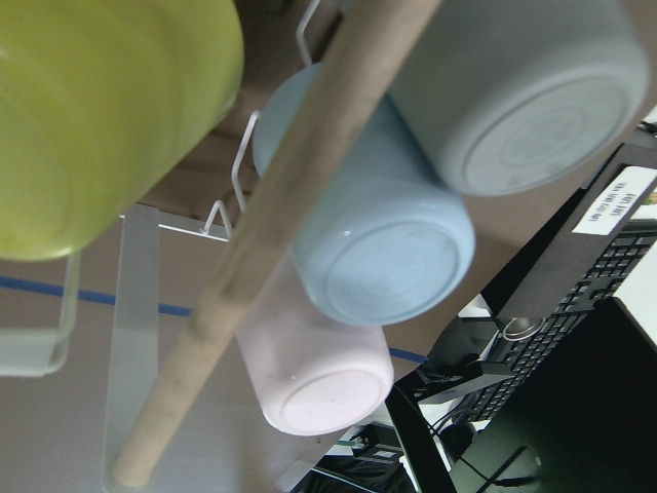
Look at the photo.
[request] How far from the camera would you say the spot at (171, 267) is?
[reply] Its depth is about 333mm.
[request] What depth does the camera see the spot at (61, 278) at?
[reply] Maybe 318mm.
[request] Say the depth of the spot at (316, 171).
[reply] Maybe 99mm.
[request] camera to the spot at (632, 226) distance pls
[reply] The camera is 584mm from the spot at (632, 226).
[request] I'd like the distance from the camera to the spot at (480, 103).
[reply] Roughly 113mm from the viewpoint.
